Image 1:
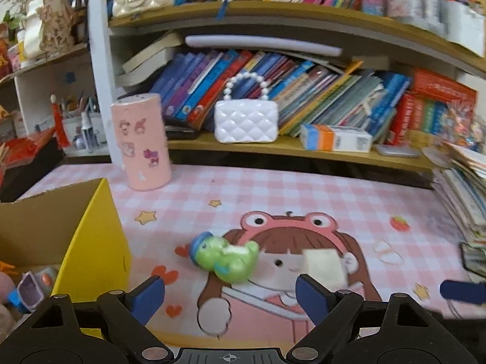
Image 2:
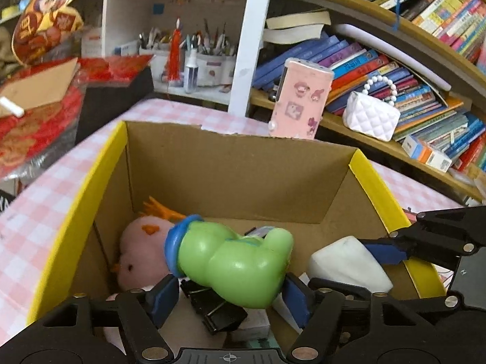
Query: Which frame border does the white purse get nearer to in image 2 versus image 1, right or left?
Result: right
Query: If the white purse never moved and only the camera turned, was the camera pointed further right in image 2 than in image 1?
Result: no
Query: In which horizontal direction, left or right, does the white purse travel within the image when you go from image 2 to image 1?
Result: left
